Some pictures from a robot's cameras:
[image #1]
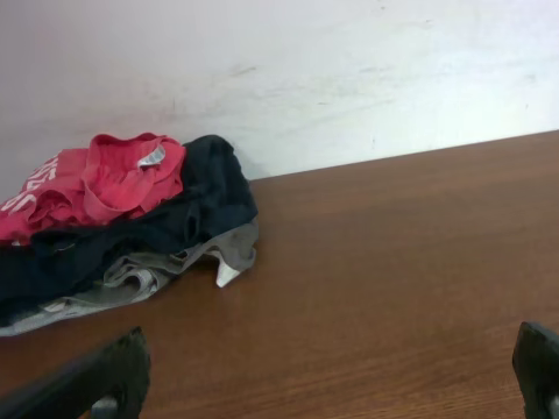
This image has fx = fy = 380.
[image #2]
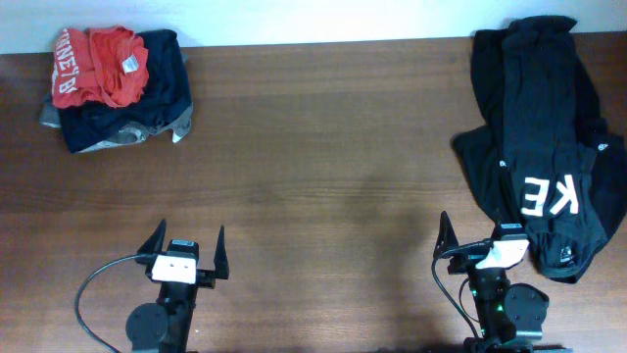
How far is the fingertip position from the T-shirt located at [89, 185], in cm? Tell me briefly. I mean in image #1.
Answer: About 40.7 centimeters straight-line.
